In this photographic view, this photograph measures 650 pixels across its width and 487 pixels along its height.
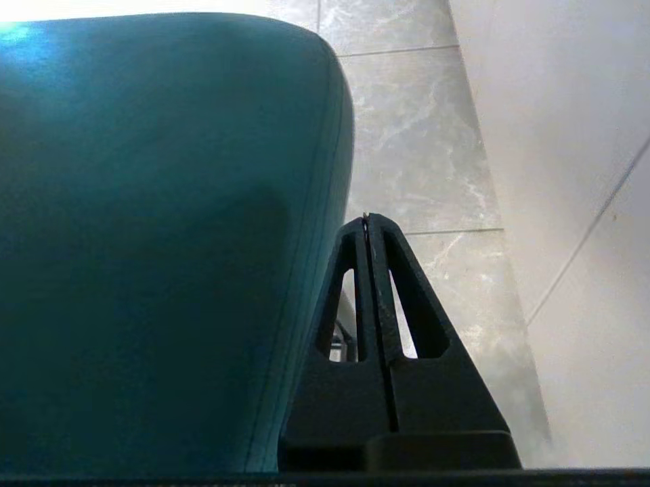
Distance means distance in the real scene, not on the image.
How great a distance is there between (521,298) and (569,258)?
0.660ft

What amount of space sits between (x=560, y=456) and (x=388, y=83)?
94.5 centimetres

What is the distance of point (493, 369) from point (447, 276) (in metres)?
0.188

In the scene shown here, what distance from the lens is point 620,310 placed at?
1.253 ft

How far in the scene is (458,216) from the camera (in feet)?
2.939

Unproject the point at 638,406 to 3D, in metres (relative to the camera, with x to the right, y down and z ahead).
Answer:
(0.265, 0.138, 0.359)

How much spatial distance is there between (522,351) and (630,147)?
0.463 metres

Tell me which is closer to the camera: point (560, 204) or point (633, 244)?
point (633, 244)

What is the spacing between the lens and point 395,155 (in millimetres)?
1015

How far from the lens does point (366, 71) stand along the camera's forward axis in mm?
1204

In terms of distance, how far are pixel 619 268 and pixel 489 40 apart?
588mm

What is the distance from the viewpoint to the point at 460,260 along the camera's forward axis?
83.9cm

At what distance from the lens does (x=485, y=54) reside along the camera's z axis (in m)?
0.846

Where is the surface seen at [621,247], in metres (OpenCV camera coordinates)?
(0.263, 0.004, 0.377)

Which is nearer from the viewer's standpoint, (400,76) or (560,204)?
(560,204)

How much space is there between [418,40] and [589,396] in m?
1.092

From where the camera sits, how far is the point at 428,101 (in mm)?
1101

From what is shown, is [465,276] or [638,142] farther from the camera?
[465,276]

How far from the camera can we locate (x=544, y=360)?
583 mm

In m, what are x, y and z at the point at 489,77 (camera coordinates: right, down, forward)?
(0.313, -0.316, 0.817)

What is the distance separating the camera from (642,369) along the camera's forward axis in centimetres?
35.2

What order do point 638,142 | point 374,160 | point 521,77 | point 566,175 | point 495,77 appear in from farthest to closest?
point 374,160, point 495,77, point 521,77, point 566,175, point 638,142

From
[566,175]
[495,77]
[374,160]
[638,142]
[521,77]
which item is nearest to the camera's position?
[638,142]
